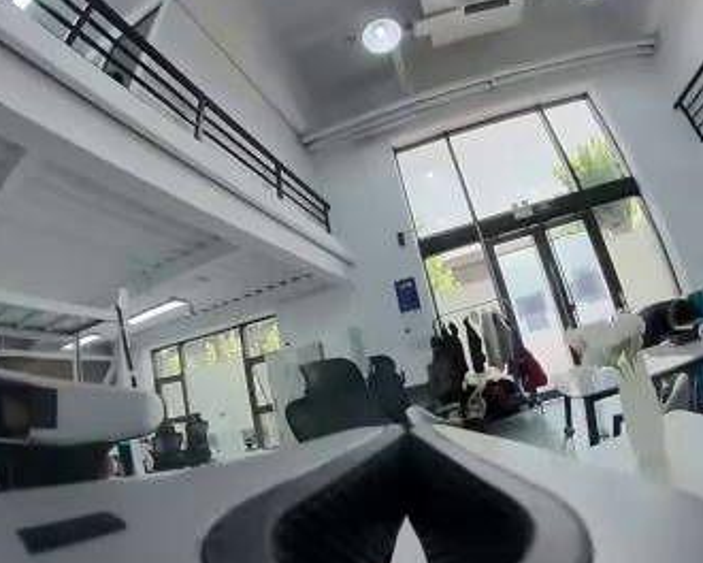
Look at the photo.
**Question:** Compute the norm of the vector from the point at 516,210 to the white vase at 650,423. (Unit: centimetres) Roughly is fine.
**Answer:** 436cm

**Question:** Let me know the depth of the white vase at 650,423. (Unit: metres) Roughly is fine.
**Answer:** 0.41m

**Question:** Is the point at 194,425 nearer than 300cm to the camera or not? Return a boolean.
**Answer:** false

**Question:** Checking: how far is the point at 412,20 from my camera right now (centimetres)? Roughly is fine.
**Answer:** 394cm

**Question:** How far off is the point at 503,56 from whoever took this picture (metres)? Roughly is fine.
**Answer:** 4.14m

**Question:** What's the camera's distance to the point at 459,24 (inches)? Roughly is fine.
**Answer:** 138in

